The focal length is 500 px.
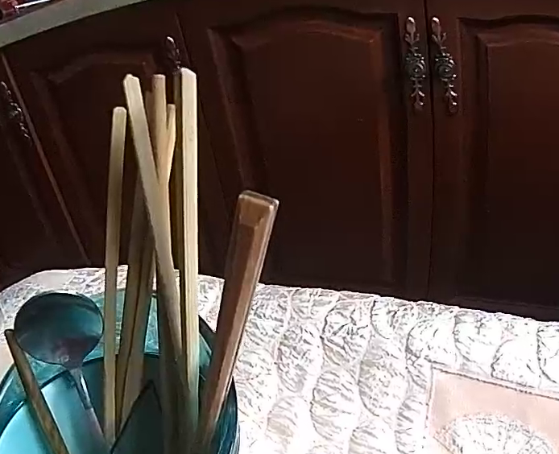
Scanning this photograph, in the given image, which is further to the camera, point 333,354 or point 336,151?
point 336,151

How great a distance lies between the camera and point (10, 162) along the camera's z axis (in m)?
1.038

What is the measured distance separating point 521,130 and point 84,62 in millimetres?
774

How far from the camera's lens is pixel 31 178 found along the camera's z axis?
105.6cm

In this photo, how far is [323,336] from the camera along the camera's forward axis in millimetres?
307

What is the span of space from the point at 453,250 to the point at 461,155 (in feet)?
0.627

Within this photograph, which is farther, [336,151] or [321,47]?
[336,151]

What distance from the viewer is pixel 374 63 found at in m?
0.759

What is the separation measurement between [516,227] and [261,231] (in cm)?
82.0

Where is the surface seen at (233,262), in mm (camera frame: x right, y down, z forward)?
(-13, 10, 142)

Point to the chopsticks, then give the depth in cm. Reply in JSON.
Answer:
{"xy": [167, 233], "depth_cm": 18.8}

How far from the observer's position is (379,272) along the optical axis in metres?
0.974

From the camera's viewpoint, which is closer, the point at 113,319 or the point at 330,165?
the point at 113,319

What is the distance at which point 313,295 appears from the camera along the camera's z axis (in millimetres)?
329

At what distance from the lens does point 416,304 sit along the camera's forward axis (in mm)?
314

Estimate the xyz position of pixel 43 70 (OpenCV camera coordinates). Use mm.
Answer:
(-450, -342, 891)

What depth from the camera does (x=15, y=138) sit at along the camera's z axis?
994mm

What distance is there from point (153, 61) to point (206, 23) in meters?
0.126
